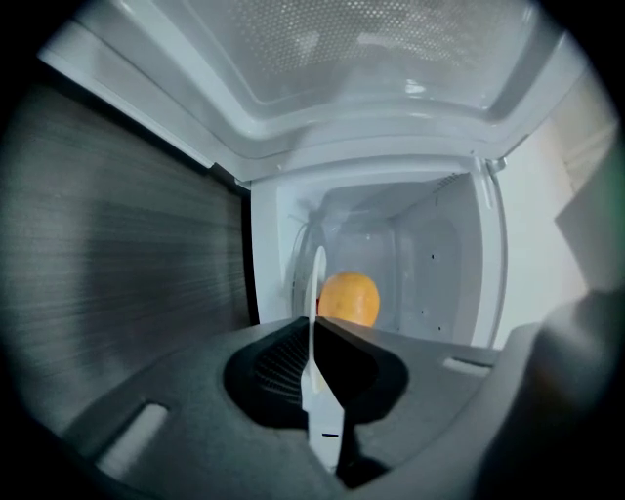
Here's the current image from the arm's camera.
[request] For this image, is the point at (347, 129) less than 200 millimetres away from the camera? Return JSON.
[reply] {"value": true}
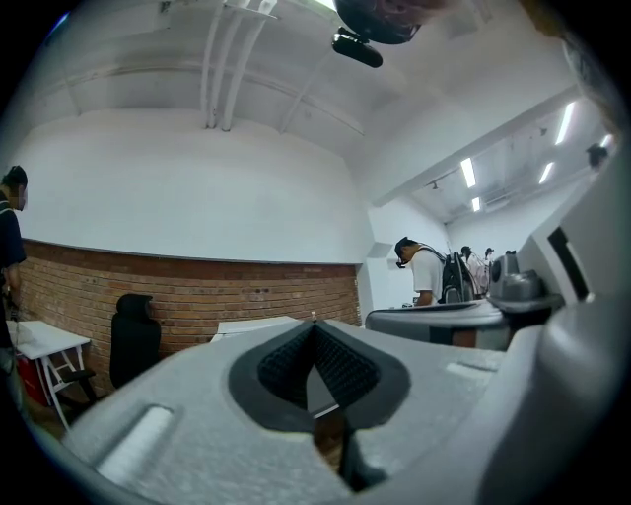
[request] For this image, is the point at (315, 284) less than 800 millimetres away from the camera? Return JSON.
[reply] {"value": false}
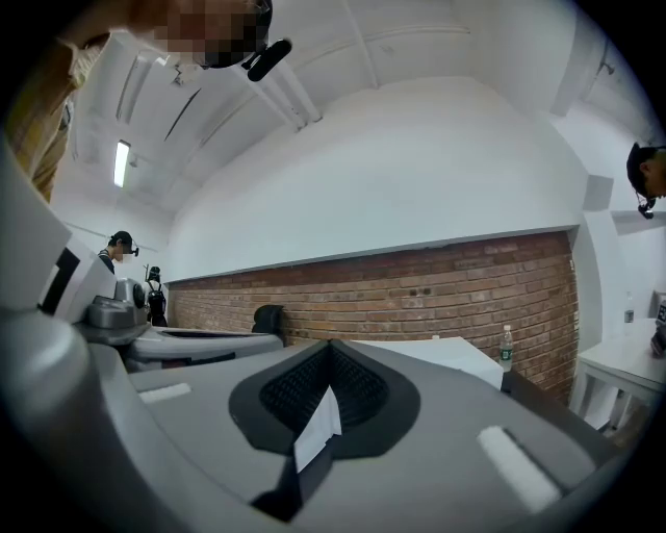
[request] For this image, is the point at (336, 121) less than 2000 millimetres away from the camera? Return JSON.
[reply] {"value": true}
